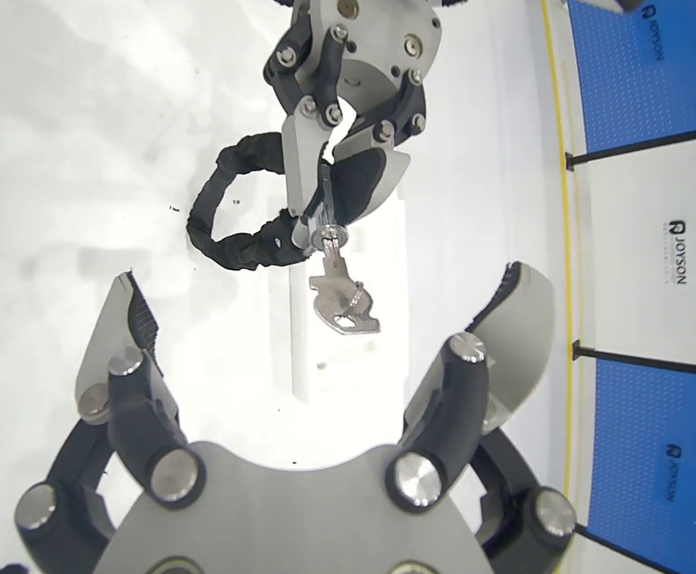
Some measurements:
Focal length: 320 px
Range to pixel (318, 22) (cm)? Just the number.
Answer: 13.2
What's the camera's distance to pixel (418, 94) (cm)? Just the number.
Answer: 17.1
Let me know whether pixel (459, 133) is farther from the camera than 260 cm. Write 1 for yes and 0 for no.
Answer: 0
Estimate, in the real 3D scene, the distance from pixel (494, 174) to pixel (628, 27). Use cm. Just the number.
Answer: 160.8
